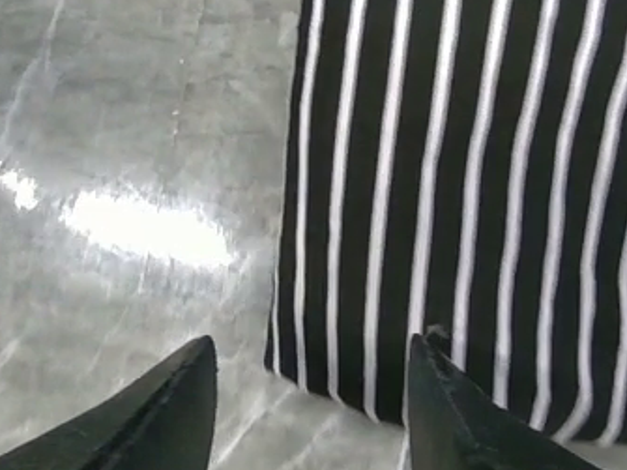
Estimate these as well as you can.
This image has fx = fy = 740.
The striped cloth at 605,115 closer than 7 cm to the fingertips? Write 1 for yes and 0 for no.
0
